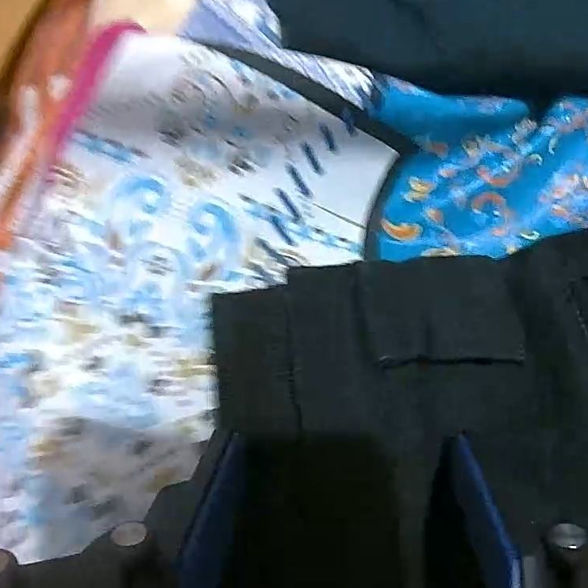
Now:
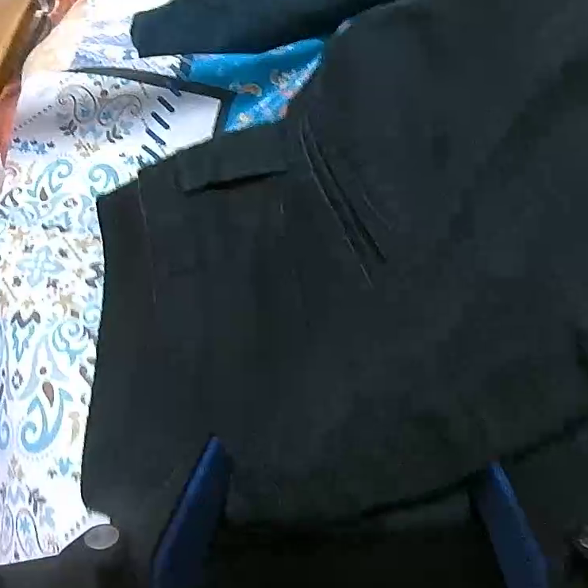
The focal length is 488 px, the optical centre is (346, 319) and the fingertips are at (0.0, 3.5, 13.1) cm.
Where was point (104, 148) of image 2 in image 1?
[221, 180]
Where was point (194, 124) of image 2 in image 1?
[354, 175]
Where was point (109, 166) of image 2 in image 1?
[225, 211]
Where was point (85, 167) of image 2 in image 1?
[187, 204]
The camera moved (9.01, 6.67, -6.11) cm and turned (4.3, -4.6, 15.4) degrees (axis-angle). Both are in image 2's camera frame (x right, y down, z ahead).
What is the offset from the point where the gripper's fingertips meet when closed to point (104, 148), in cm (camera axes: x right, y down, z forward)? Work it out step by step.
Match in image 1: (221, 180)
Lens distortion: too large to triangulate
Estimated depth ≈ 22.7 cm
Right of the camera ≈ -13.0 cm
Down from the camera ≈ -9.1 cm
Offset = (right, down, depth) − fingertips = (-13.0, -9.1, 22.7) − (0.0, 3.5, 13.1) = (-13.0, -12.6, 9.6) cm
Is that point where the fingertips would close? no
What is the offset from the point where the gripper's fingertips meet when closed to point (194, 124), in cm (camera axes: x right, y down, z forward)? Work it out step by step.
Match in image 1: (354, 175)
Lens distortion: too large to triangulate
Estimated depth ≈ 24.9 cm
Right of the camera ≈ -8.6 cm
Down from the camera ≈ -10.9 cm
Offset = (right, down, depth) − fingertips = (-8.6, -10.9, 24.9) − (0.0, 3.5, 13.1) = (-8.6, -14.4, 11.8) cm
Is that point where the fingertips would close? no
